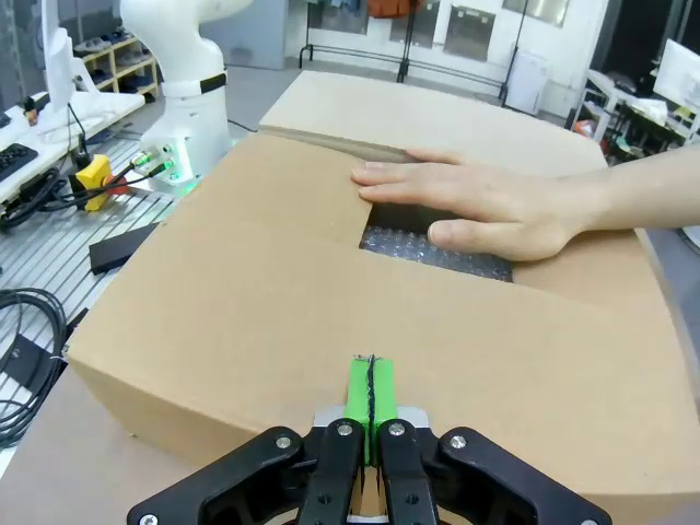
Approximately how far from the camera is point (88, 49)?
6.629ft

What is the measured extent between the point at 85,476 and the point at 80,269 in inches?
16.83

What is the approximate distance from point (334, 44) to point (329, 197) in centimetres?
393.6

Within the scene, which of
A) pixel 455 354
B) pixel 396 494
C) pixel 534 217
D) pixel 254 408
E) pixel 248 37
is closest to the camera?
pixel 396 494

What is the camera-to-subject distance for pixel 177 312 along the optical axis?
0.175m

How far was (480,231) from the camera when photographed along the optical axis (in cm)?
25.6

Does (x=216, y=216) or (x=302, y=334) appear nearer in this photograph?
(x=302, y=334)

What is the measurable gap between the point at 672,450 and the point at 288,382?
191mm

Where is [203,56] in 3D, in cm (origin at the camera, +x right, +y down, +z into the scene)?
(-24.3, -34.3, 53.8)

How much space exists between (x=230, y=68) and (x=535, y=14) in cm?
302.0

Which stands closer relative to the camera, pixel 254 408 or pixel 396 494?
pixel 396 494

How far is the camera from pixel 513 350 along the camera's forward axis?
17.7 centimetres

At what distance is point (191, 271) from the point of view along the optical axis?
19.2 cm

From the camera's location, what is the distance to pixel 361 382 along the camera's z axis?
12.9 centimetres

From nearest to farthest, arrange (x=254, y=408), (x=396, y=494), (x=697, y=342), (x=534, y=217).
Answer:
(x=396, y=494) < (x=254, y=408) < (x=534, y=217) < (x=697, y=342)

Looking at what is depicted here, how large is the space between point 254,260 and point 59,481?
215 mm

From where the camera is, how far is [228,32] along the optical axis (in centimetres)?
318.7

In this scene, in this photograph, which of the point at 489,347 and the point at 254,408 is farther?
the point at 489,347

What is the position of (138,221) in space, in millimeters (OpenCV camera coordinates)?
(-375, -86, 610)

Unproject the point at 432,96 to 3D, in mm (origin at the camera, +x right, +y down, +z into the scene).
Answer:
(84, -191, 401)

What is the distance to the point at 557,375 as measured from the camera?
168 mm

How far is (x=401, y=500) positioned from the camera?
0.074 meters

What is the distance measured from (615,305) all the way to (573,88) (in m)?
4.136
